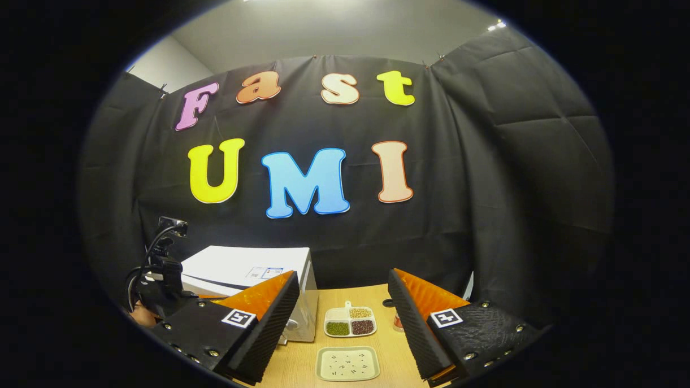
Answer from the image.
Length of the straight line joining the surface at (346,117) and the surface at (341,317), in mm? About 866mm, straight-line.
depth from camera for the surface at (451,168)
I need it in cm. Depth: 69.0cm.
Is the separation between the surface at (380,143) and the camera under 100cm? yes
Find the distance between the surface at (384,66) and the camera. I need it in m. Roughly 0.762m from the viewpoint.
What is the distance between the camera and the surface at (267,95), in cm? 68.4cm or so.
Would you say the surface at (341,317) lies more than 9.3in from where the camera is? yes
